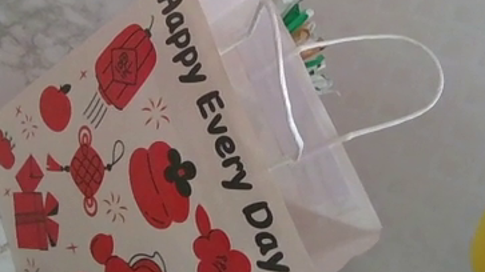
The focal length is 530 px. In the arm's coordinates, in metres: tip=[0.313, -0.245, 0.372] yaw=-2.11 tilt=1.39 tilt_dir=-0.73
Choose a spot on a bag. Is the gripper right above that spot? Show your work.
Bag: at (177, 184)
Going straight down, the gripper lands: below the picture
Gap right in the picture ~ 0.127 m
Gap up in the picture ~ 0.139 m
Picture right, in the arm's axes = (cos(yaw), sin(yaw)) = (cos(-2.11), sin(-2.11)) = (-0.513, -0.858)
Picture up, in the arm's axes = (-sin(yaw), cos(yaw)) = (0.858, -0.513)
Move = gap right * picture right + gap up * picture up = 0.127 * (-0.513, -0.858) + 0.139 * (0.858, -0.513) = (0.054, -0.180) m
New position = tip + move = (0.313, -0.245) + (0.054, -0.180) = (0.367, -0.425) m
Distance to move = sqrt(0.054**2 + (-0.180)**2) = 0.188 m
Lined up (within 0.02 m)? 0.188 >= 0.02, so no
